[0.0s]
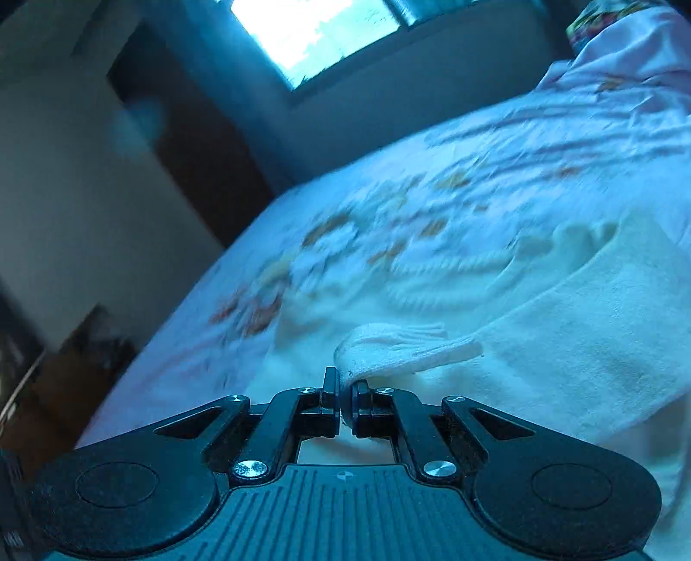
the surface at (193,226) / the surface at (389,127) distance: 1.83m
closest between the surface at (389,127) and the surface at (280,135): the surface at (389,127)
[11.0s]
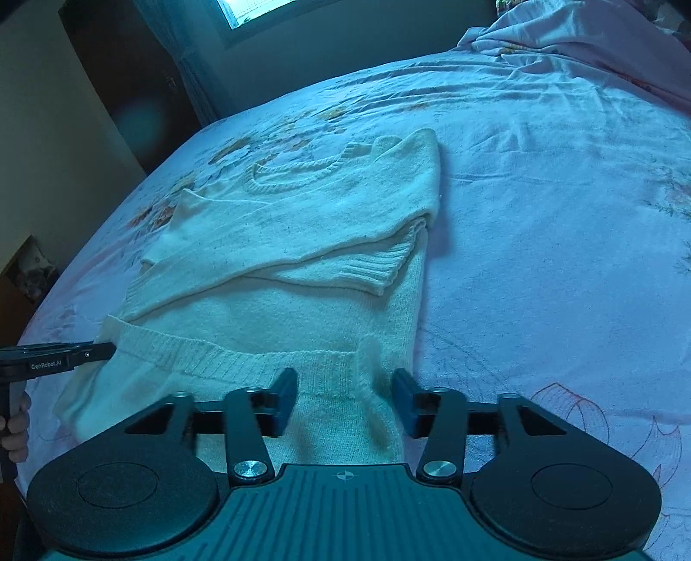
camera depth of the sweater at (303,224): 0.30m
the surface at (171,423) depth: 0.07m
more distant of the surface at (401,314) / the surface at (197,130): the surface at (197,130)
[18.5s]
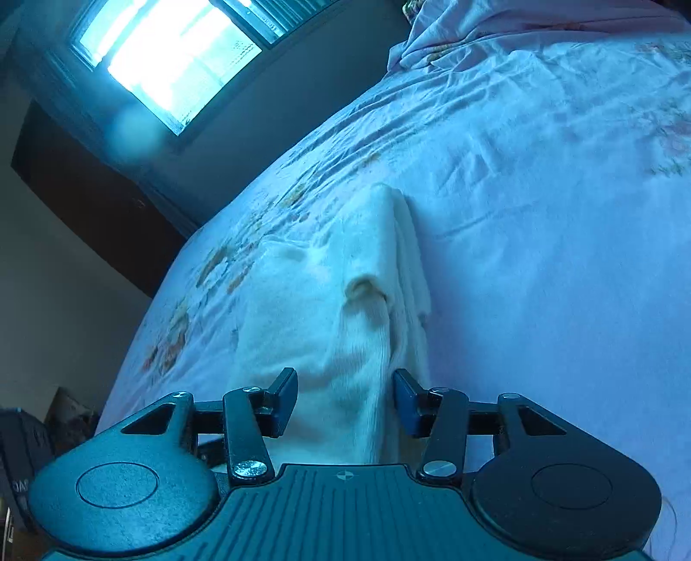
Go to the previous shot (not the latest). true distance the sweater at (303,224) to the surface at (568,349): 0.25m
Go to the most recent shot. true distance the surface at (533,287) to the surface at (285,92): 1.83m
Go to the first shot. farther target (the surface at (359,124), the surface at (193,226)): the surface at (193,226)
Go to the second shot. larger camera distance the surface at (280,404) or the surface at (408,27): the surface at (408,27)
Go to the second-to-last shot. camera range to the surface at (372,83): 0.69m
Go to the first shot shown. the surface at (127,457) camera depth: 0.05m
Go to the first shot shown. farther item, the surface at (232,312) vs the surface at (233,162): the surface at (233,162)
